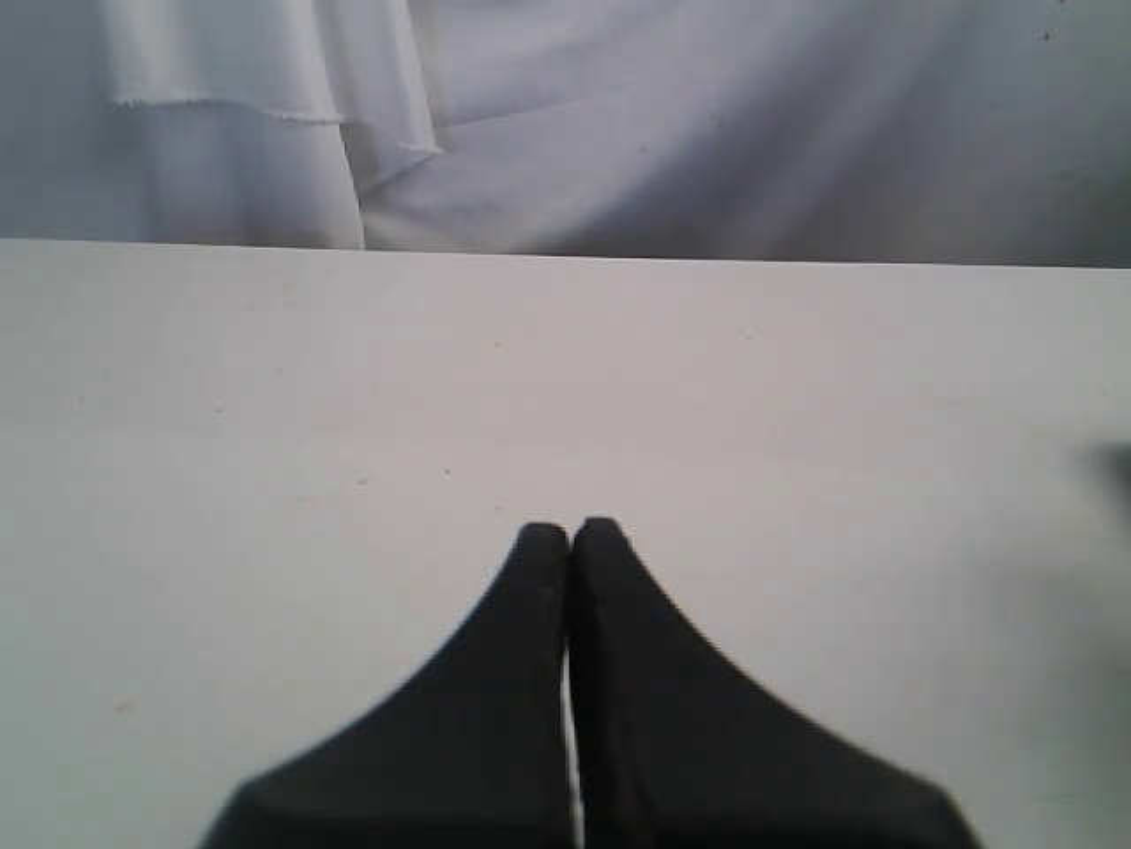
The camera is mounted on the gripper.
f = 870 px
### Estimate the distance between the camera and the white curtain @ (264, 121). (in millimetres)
It's roughly 824 mm from the lens.

